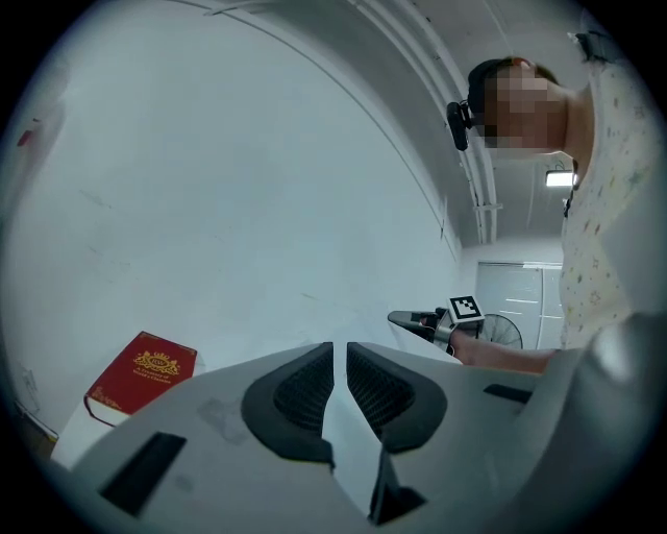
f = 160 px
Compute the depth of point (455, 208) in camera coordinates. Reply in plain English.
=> The depth of point (455, 208) is 198.8 centimeters.
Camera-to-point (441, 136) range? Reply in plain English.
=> The distance from the camera to point (441, 136) is 155.3 centimeters.
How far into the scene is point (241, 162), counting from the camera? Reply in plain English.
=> The estimated depth of point (241, 162) from the camera is 38.2 centimeters.
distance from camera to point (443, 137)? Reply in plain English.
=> The camera is separated from point (443, 137) by 156.5 centimeters.
